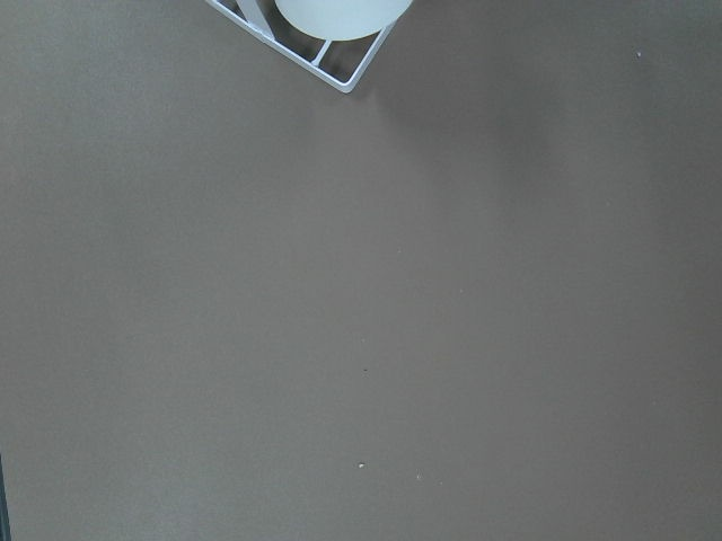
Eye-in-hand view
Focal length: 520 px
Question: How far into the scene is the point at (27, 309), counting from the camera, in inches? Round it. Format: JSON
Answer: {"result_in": 14}

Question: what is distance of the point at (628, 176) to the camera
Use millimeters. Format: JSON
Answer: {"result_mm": 334}

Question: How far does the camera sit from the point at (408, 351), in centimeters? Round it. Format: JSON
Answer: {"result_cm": 34}

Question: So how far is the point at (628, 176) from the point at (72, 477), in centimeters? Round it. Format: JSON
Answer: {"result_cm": 42}

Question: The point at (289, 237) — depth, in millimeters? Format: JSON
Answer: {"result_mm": 345}

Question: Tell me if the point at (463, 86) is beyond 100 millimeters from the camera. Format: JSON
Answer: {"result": true}

